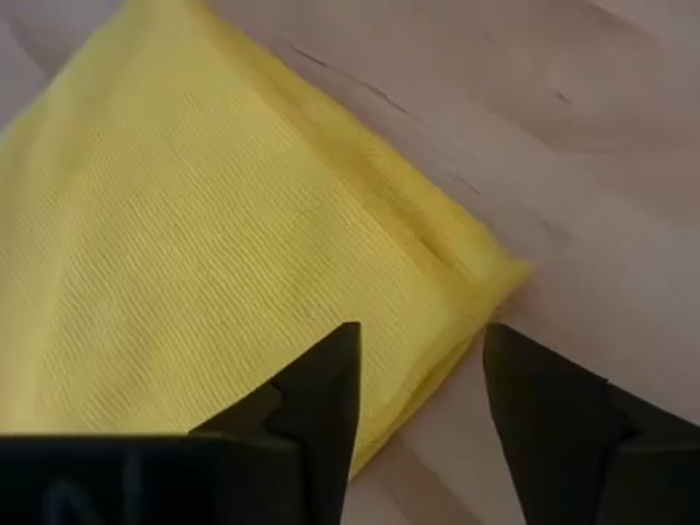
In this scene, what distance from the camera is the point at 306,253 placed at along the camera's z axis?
6.17 inches

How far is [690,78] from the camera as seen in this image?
0.129 m

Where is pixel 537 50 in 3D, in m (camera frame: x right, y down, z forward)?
(0.060, -0.068, 0.147)

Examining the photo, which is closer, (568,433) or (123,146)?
(568,433)

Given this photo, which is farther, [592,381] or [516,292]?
[516,292]

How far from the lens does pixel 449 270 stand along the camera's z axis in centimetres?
13.8

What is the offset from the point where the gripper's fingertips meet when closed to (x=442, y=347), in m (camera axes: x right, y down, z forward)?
(0.007, 0.004, 0.024)

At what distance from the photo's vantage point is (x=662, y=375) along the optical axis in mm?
113

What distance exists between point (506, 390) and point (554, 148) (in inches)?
3.24

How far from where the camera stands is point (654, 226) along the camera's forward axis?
0.123 meters

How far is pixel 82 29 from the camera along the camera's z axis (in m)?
0.223

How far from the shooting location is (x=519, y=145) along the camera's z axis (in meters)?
0.141

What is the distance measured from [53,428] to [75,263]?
0.196 feet

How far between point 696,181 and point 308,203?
11.6cm

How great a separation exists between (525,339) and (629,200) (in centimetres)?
6.5

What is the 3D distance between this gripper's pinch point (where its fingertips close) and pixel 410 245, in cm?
4.5

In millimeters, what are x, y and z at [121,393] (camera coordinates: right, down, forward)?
(-77, 45, 167)

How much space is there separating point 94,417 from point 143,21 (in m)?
0.163

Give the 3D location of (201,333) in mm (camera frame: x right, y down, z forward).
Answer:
(-49, 24, 163)

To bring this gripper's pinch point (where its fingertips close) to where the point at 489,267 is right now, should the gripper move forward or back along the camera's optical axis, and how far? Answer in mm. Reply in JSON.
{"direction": "forward", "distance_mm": 26}

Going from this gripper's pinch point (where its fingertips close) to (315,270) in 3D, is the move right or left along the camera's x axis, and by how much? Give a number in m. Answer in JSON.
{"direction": "left", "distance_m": 0.030}

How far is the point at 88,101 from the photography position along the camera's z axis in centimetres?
20.9

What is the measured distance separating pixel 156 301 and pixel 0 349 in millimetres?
70

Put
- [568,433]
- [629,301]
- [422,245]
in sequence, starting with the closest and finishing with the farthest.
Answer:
1. [568,433]
2. [629,301]
3. [422,245]

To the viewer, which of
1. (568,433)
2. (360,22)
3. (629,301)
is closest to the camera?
(568,433)

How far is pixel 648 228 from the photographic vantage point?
12.3cm

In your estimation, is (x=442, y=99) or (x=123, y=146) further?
(x=123, y=146)
